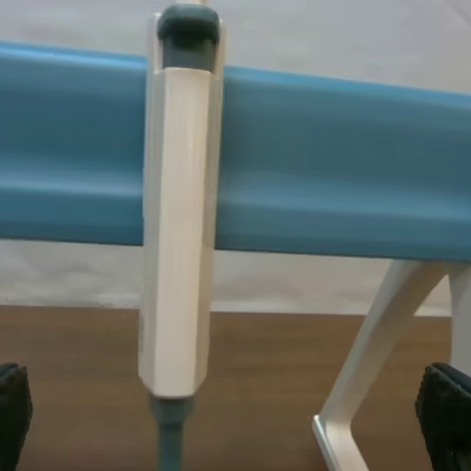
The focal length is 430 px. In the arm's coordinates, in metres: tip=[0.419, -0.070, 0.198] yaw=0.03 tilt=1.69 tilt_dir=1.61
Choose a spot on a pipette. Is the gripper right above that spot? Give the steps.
Pipette: at (178, 208)
Where the gripper would land: below the image
Error right in the image ~ -0.017 m
Error up in the image ~ 0.051 m
Image right, in the arm's axes = (cos(yaw), sin(yaw)) = (cos(0.03), sin(0.03)) = (1.000, 0.030)
Image up, in the arm's axes = (-sin(yaw), cos(yaw)) = (-0.030, 1.000)
Move = error right * image right + error up * image up = -0.017 * (1.000, 0.030) + 0.051 * (-0.030, 1.000) = (-0.019, 0.050) m
New position = tip + move = (0.419, -0.070) + (-0.019, 0.050) = (0.400, -0.020) m
Distance to move = sqrt((-0.019)**2 + 0.050**2) = 0.053 m
Lined up (within 0.02 m)? 0.053 >= 0.02, so no
